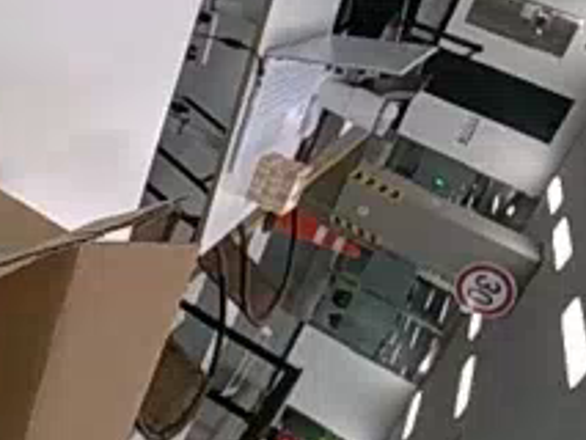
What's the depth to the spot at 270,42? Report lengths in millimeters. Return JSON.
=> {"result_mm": 1022}
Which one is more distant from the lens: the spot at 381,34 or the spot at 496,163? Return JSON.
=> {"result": "spot at 496,163"}
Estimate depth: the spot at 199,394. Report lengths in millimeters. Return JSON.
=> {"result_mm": 1838}
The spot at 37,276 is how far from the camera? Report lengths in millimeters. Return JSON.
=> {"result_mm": 287}
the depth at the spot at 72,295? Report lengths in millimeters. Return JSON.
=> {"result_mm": 288}
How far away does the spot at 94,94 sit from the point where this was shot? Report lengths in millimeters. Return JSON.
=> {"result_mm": 428}
